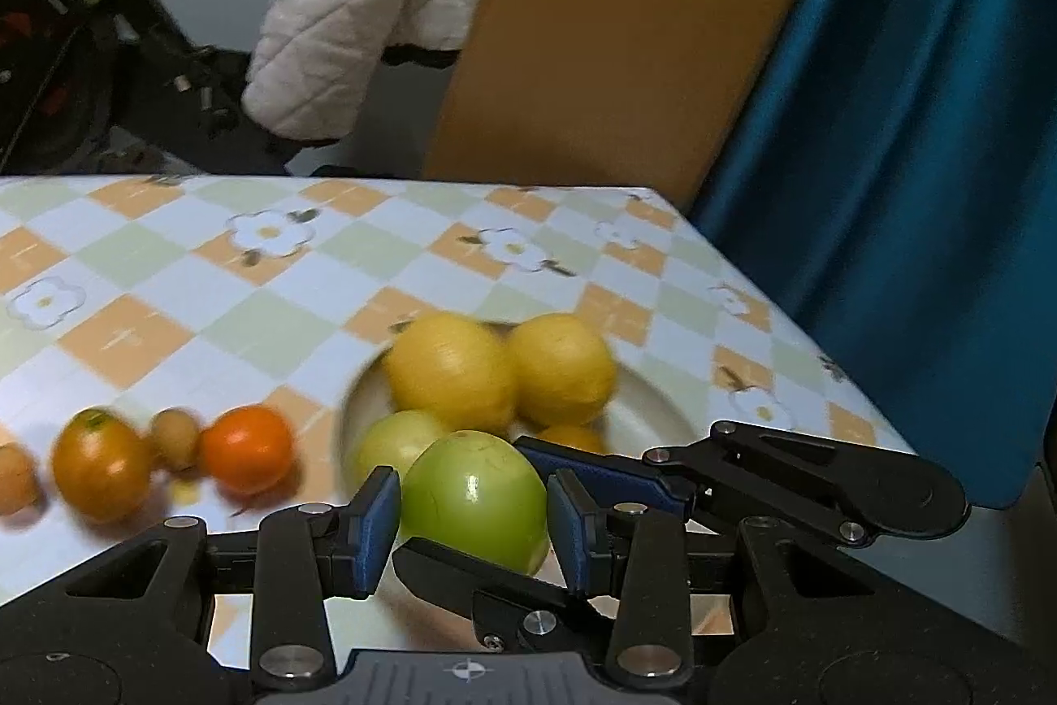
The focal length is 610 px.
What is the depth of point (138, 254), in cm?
32.6
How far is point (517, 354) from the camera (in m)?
0.29
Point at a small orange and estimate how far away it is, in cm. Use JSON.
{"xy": [247, 447], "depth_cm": 22.2}
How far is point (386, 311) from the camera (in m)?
0.35
